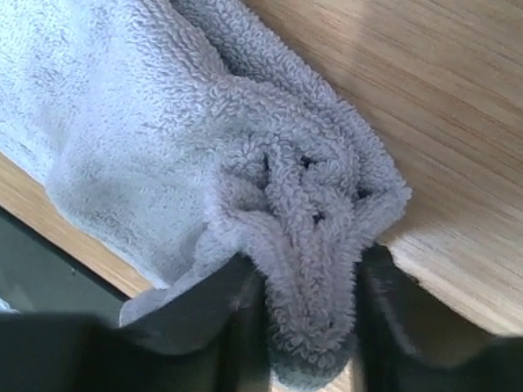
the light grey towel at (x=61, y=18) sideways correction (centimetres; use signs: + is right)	-6.5
